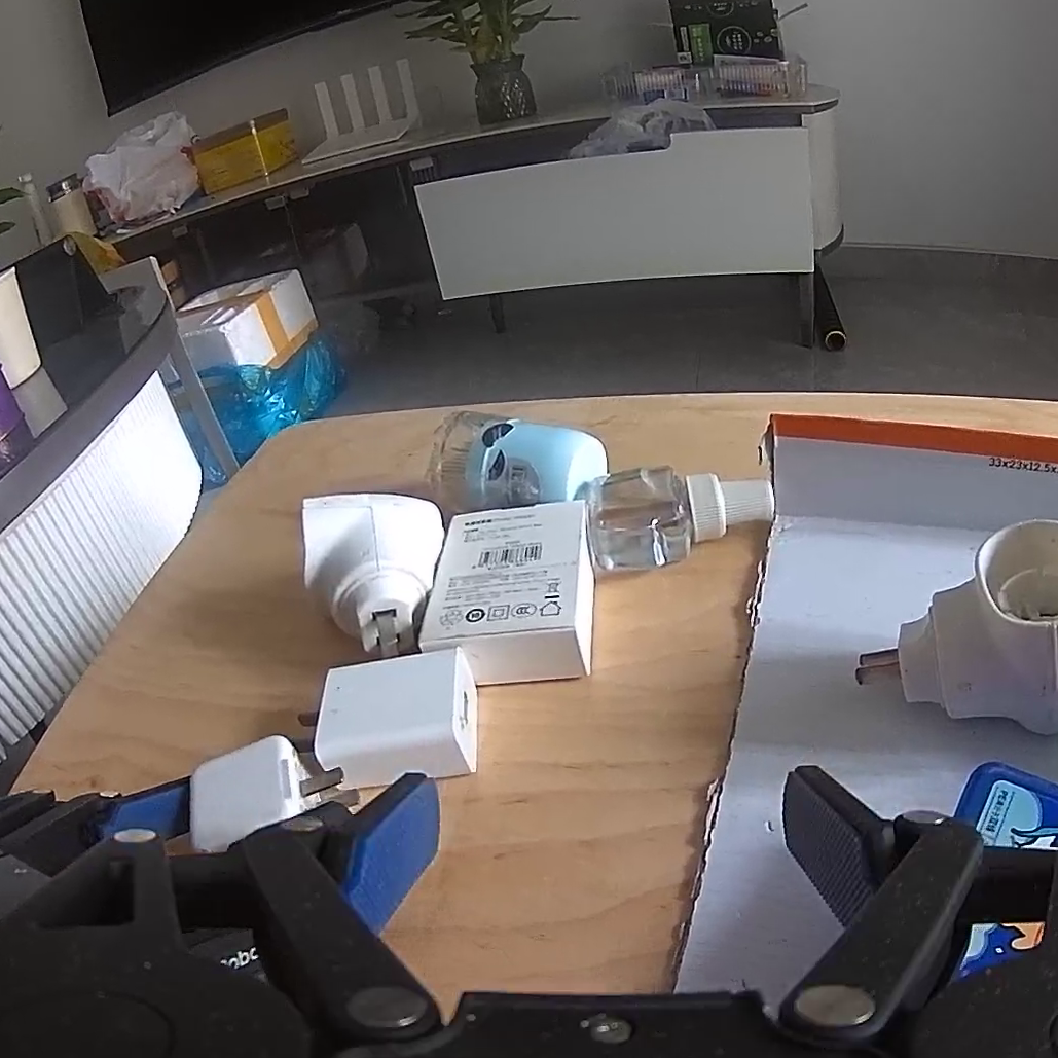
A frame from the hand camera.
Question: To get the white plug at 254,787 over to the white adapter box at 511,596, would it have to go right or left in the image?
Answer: right

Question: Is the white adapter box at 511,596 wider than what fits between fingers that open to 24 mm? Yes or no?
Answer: yes

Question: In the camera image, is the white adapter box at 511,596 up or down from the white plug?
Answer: up

